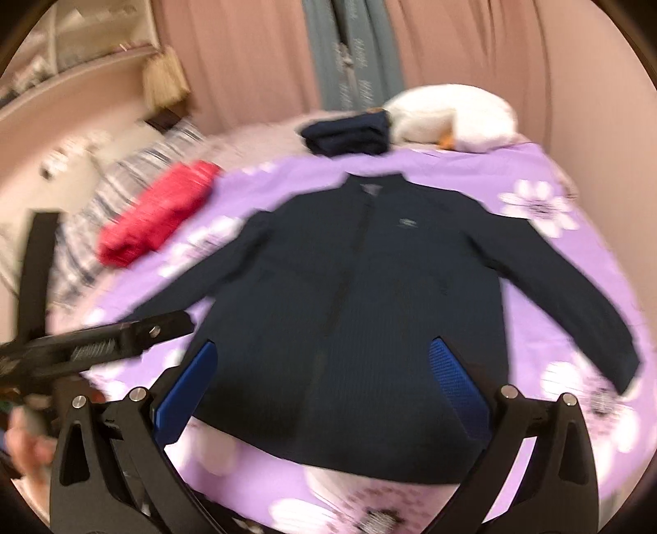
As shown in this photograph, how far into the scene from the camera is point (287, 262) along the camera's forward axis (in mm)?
492

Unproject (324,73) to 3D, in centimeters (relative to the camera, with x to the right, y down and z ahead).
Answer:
(-0.6, -103.9, 106.9)

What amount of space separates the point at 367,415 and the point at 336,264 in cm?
27.5

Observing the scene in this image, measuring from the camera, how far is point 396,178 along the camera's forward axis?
2.132ft

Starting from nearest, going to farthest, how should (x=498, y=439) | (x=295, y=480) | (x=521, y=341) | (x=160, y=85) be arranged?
(x=498, y=439) < (x=295, y=480) < (x=521, y=341) < (x=160, y=85)

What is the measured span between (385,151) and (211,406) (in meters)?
0.784

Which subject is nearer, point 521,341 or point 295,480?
point 295,480

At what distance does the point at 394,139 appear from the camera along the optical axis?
763 mm

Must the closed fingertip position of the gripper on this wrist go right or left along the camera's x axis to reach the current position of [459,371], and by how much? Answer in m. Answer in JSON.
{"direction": "right", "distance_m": 0.051}

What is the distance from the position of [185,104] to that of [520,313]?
2.045m

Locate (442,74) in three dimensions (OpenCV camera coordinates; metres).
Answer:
(0.608, -1.001, 0.927)

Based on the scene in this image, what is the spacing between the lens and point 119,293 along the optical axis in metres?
0.555

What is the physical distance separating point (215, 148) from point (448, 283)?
132.6cm

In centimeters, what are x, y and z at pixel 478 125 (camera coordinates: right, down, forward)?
(46.6, -43.1, 57.7)

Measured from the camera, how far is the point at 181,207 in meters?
0.733

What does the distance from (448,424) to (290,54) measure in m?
1.606

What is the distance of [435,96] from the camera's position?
0.643m

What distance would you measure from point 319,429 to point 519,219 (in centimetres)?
52.9

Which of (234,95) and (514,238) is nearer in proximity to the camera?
(514,238)

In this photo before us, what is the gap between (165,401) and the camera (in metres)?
0.063

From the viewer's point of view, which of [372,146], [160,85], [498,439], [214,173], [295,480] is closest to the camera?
[498,439]

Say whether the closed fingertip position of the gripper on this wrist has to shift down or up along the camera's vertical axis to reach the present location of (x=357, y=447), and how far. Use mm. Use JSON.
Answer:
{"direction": "down", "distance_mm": 158}

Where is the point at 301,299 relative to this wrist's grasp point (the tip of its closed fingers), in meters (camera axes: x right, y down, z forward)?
(-0.040, 0.016, 0.279)

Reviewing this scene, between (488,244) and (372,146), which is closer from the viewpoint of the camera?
(488,244)

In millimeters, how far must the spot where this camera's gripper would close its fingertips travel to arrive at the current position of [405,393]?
192

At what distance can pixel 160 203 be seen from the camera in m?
0.694

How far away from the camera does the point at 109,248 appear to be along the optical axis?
0.574 metres
